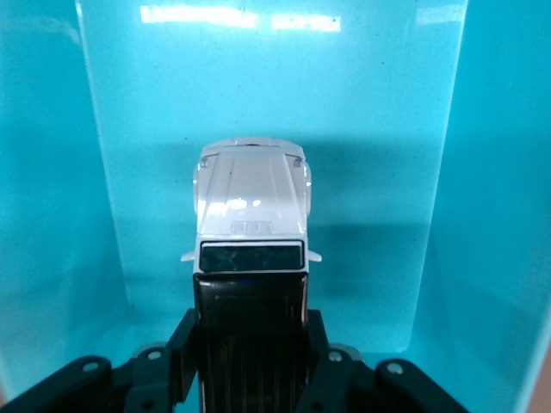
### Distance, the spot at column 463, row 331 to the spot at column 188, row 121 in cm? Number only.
20.5

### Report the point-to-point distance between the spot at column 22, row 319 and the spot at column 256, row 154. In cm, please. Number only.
13.7

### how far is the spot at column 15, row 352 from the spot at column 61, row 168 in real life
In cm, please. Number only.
9.2

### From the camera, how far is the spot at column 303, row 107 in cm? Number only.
20.4

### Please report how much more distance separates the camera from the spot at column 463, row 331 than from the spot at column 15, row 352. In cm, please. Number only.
3.3

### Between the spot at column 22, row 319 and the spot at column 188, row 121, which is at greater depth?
spot at column 188, row 121

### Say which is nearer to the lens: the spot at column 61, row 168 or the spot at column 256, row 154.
spot at column 256, row 154

